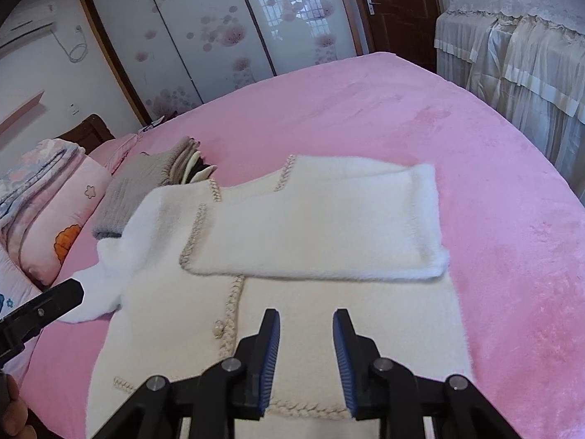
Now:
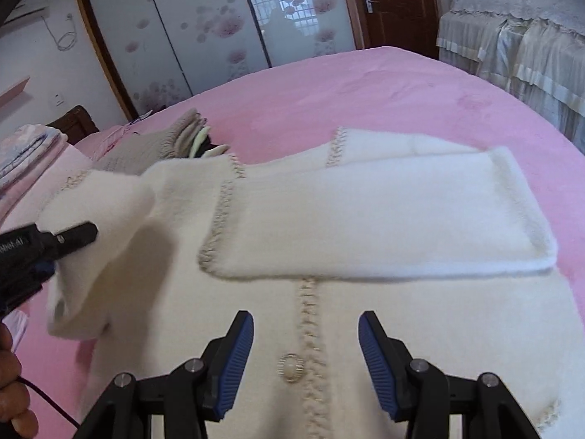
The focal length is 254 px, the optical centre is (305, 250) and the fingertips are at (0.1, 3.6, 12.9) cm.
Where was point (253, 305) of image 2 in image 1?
[208, 291]
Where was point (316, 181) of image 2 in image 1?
[266, 203]
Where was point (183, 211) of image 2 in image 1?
[173, 225]
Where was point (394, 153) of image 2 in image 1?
[328, 176]
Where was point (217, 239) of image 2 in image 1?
[191, 247]
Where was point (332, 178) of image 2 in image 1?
[277, 200]
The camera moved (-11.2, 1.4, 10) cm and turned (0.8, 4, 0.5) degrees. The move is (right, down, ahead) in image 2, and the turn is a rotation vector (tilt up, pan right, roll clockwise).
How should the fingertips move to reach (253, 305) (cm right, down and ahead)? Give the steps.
Same point in image 1: (208, 291)
Lens distortion: too large to triangulate
Depth ≈ 21.7 cm
Right of the camera = (x − centre x) × depth / focal length = (253 − 305) × 21.7 / 254 = -4.4 cm
Down from the camera = (y − centre y) × depth / focal length = (305 − 250) × 21.7 / 254 = 4.7 cm
From the fingertips = (right, down, depth) − fingertips = (-4.4, 4.7, 21.7) − (0.1, 3.6, 12.9) = (-4.5, 1.1, 8.8) cm
Would the fingertips close on that exact spot? no
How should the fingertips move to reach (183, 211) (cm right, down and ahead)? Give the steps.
Same point in image 1: (173, 225)
Lens distortion: too large to triangulate
Depth ≈ 30.4 cm
Right of the camera ≈ -16.0 cm
Down from the camera ≈ -5.2 cm
From the fingertips = (right, down, depth) − fingertips = (-16.0, -5.2, 30.4) − (0.1, 3.6, 12.9) = (-16.1, -8.8, 17.5) cm
Would the fingertips close on that exact spot? no
